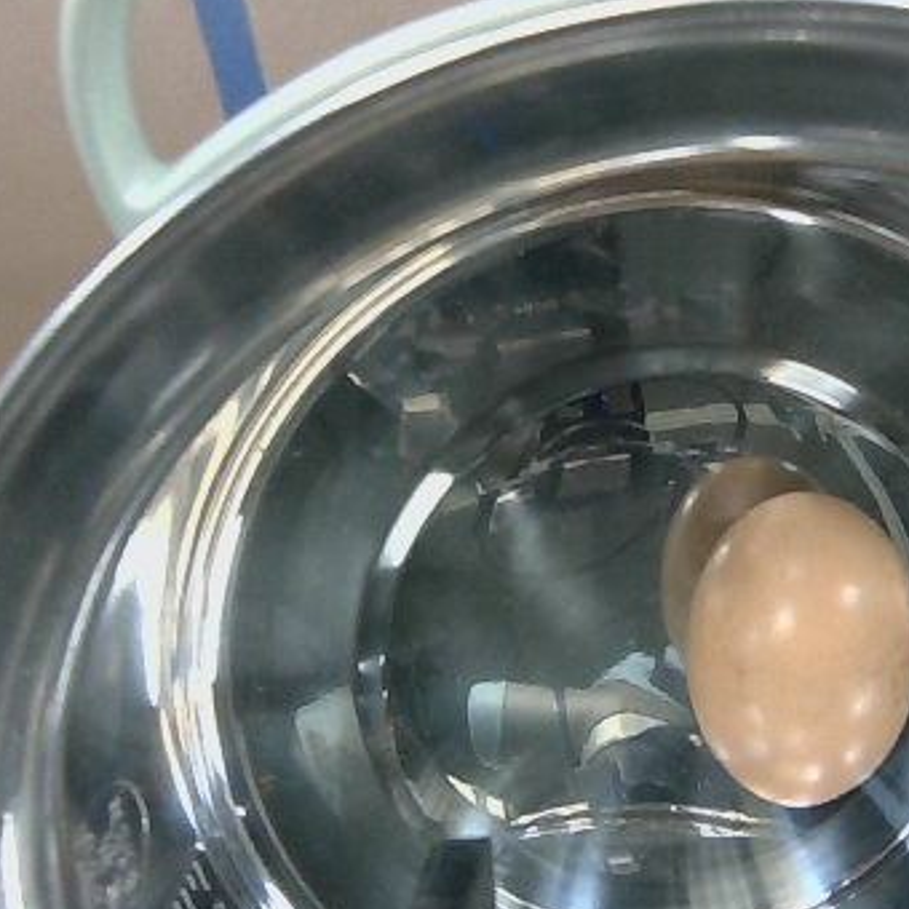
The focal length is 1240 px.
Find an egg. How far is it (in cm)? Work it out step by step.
Location: (806, 651)
Edges: (804, 493), (804, 806)
Apparent span = 806 - 493 = 313 px
Real span ≈ 5.9 cm
Distance from the camera = focal length · real span / apparent span = 1240 · 5.9 / 313 = 23.4 cm
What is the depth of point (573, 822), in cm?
27.0
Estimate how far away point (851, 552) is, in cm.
23.3
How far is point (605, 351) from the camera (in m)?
0.245
